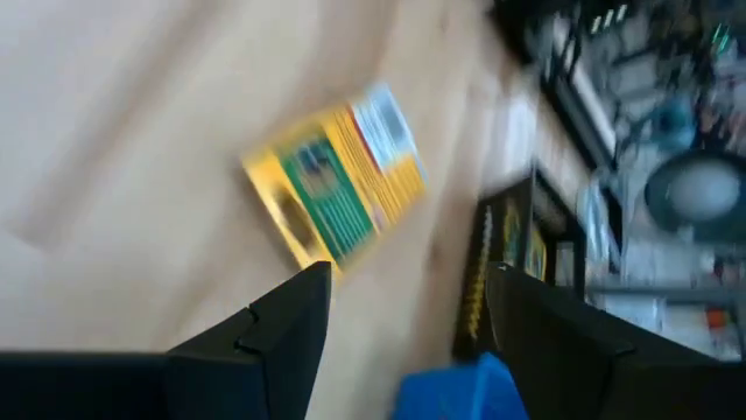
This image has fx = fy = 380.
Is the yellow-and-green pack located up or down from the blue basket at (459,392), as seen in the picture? up
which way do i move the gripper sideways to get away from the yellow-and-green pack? right
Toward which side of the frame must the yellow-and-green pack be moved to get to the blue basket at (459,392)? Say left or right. right
